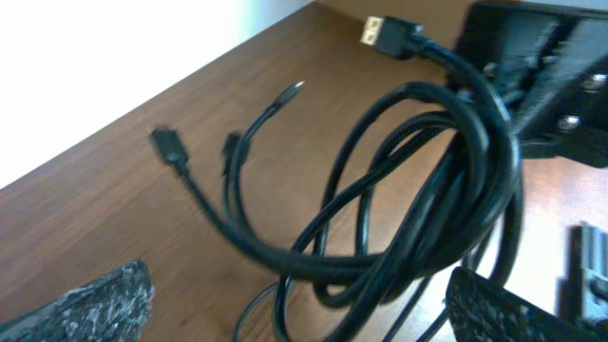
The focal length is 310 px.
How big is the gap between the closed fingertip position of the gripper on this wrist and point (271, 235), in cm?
34.9

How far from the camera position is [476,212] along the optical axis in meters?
0.087

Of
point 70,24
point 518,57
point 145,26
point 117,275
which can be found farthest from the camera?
point 145,26

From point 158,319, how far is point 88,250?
13.3cm

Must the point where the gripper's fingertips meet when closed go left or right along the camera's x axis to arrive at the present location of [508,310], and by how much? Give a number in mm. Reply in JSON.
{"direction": "right", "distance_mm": 48}

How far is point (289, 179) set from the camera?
50.0 cm

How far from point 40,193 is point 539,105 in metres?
0.560

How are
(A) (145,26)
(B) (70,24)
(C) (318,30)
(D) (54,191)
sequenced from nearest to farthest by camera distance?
(B) (70,24)
(D) (54,191)
(A) (145,26)
(C) (318,30)

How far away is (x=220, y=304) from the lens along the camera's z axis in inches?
14.70

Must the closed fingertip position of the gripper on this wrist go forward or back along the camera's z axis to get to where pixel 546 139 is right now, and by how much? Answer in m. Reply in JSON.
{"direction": "forward", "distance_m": 0.059}

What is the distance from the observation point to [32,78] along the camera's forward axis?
0.392m

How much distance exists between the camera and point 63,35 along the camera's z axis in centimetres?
39.7

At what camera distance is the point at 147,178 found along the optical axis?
1.530 feet

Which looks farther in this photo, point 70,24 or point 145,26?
point 145,26

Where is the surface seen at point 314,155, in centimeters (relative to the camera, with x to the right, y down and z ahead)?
(1.8, -2.8, 53.6)

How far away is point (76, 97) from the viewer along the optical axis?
1.478 feet

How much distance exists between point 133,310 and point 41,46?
0.455 meters

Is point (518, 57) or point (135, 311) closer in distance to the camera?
point (135, 311)

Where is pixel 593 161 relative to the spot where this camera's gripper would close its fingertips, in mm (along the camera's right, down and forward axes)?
(152, -39, 65)

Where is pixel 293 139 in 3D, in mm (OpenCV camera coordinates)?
(-21, -58, 553)

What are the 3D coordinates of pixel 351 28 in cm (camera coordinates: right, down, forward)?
(12.4, -38.5, 82.3)

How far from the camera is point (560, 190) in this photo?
0.563 meters

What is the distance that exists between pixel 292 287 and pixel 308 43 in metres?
0.582

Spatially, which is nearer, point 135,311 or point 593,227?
point 135,311

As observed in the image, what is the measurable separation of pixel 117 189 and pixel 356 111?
441 mm

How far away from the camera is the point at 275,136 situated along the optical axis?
0.551 meters

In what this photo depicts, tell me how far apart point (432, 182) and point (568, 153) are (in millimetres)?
125
